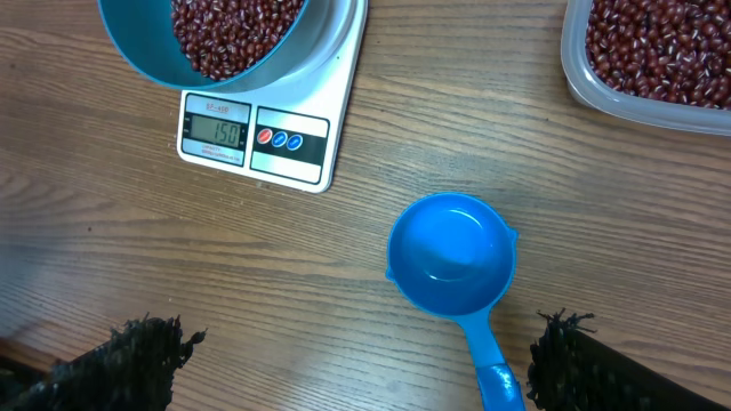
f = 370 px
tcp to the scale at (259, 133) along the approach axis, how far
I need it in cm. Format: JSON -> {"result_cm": 24.7}
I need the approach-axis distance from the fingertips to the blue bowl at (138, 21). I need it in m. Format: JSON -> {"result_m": 0.239}
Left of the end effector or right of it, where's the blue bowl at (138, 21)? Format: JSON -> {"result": "left"}
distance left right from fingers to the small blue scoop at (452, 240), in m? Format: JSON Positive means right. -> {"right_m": 0.068}
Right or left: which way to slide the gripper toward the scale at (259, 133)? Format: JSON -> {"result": "left"}
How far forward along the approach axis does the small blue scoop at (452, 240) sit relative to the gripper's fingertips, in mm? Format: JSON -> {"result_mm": 175}
